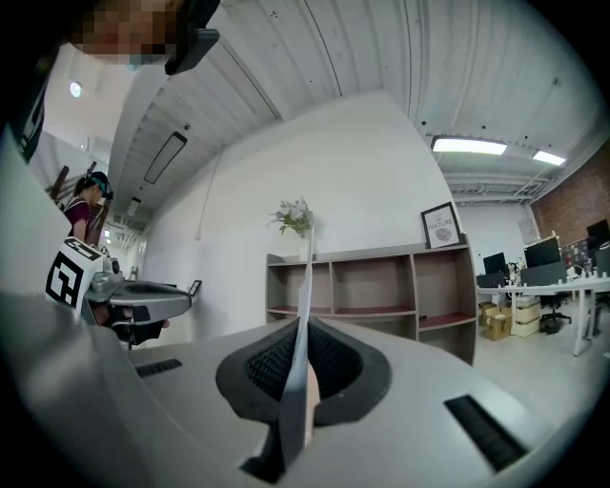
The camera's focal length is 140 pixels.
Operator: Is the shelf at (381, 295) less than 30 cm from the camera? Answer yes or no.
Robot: no
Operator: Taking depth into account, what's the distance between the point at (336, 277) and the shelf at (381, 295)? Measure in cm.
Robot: around 23.2 cm
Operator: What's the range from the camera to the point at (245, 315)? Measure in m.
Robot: around 0.865 m
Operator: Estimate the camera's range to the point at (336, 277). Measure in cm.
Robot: around 69.0 cm
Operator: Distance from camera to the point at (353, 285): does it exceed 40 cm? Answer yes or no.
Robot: yes
